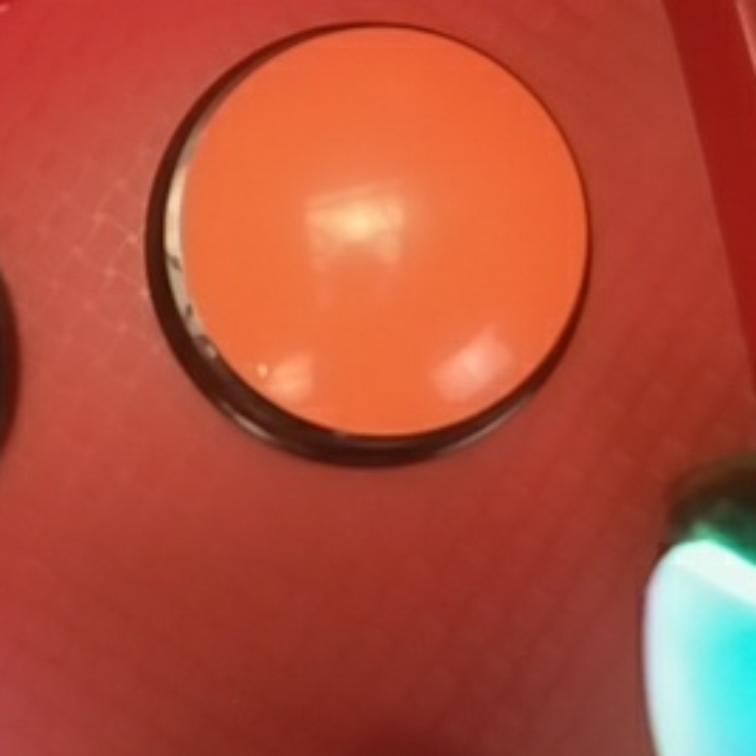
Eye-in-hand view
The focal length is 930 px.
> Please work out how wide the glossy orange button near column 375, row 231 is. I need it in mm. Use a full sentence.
In reality, the glossy orange button near column 375, row 231 is 73 mm wide.
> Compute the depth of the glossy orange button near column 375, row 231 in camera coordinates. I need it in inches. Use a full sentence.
From the lens, the glossy orange button near column 375, row 231 is about 6.1 in away.
